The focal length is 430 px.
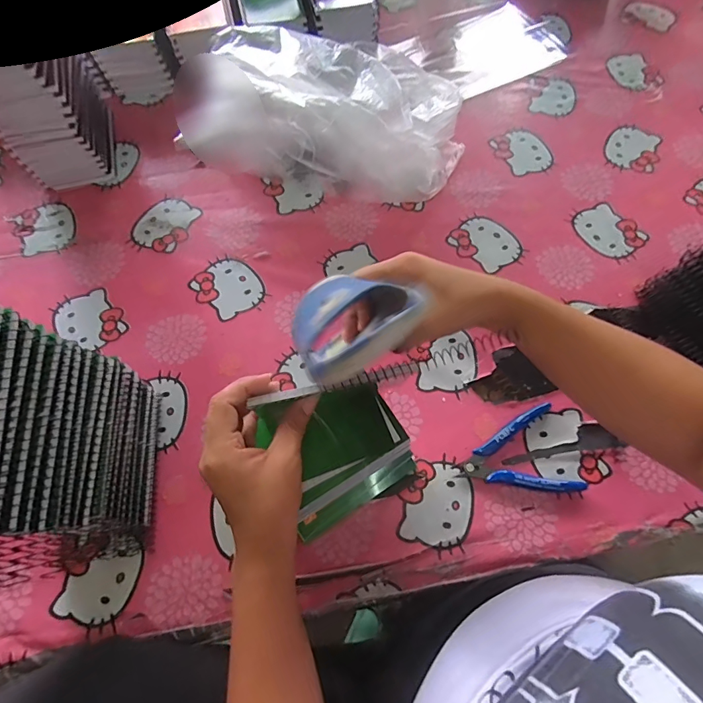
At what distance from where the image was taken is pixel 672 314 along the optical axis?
465 millimetres

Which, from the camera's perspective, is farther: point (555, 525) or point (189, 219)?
point (189, 219)

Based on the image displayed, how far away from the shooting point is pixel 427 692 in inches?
11.04

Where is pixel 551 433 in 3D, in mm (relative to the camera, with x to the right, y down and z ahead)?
(206, 85, 443)

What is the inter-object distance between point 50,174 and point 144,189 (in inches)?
4.32

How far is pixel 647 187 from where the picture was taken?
569 millimetres

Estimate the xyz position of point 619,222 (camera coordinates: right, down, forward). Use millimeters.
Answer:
(342, -164, 547)

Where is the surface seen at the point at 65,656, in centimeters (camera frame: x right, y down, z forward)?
(-24.8, 26.4, 37.1)

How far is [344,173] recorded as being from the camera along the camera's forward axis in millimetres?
522

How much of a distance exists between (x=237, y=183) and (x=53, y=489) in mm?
432

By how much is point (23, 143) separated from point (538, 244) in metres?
0.633

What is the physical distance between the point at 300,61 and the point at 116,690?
2.214 feet

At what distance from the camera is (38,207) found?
0.561 meters

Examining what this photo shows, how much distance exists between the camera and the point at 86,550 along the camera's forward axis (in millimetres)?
402

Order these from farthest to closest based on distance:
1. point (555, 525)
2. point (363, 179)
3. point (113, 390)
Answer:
point (363, 179) → point (555, 525) → point (113, 390)

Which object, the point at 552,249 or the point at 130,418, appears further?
the point at 552,249

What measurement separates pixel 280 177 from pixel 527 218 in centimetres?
32.7

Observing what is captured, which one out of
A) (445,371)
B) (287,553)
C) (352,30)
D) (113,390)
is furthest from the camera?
(352,30)

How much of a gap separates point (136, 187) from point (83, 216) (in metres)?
0.075

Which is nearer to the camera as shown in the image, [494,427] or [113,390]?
[113,390]

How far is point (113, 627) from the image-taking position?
377 mm

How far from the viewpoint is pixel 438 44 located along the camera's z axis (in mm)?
907

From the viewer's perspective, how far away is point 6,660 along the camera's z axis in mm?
366
